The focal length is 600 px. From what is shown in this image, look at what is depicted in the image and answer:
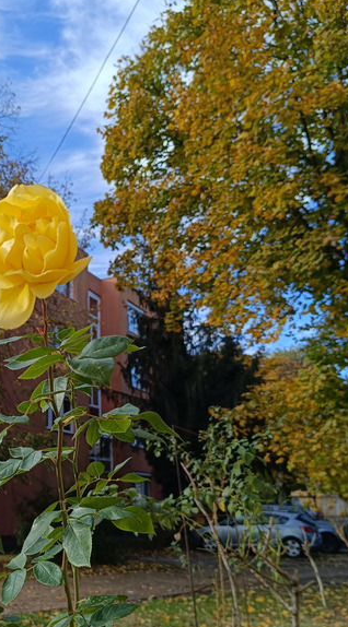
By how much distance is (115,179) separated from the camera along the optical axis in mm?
13057

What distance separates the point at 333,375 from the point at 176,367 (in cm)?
879

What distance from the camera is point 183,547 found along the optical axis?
1706 cm

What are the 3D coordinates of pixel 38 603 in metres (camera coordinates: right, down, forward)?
(-1.92, 4.12, 8.58)

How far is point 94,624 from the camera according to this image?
842 millimetres

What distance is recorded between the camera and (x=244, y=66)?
9076 millimetres

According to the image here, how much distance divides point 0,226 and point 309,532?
60.0 feet

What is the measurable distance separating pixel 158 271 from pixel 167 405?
5659 millimetres

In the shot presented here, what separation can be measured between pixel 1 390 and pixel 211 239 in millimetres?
5575

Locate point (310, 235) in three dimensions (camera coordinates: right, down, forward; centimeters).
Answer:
(196, -113, 866)

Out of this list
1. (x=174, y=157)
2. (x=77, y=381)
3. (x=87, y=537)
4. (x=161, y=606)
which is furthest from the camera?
(x=174, y=157)

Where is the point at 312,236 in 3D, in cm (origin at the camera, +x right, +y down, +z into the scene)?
(197, -110, 857)

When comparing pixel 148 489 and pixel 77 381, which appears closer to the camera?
pixel 77 381

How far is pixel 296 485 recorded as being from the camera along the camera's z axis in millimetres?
18376

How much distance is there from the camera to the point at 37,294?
86 cm

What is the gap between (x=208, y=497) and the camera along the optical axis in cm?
387

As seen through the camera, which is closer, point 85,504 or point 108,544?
point 85,504

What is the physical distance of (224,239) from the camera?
996 centimetres

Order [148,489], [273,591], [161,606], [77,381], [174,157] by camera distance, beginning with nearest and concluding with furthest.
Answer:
[77,381] < [273,591] < [161,606] < [174,157] < [148,489]

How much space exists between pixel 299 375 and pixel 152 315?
895 cm

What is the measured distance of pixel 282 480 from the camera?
617 inches

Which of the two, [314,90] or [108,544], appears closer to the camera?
[314,90]

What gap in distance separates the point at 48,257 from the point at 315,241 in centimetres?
815
